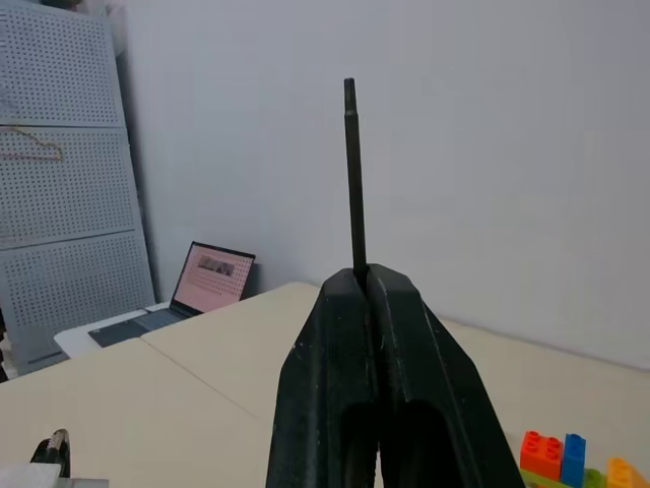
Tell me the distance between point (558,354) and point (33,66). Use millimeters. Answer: 1351mm
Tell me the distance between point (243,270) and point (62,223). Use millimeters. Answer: 600mm
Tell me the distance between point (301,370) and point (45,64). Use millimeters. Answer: 1334mm
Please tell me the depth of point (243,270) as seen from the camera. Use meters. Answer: 0.974m
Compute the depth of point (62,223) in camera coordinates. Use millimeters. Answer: 1148mm
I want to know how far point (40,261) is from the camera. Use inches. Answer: 44.2in
